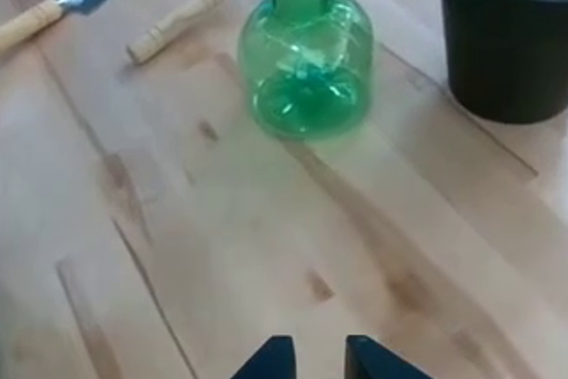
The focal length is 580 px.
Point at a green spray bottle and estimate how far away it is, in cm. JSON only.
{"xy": [307, 30], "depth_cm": 33.1}
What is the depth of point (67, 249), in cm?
35.2
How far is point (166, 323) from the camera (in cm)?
31.7
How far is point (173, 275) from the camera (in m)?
0.333
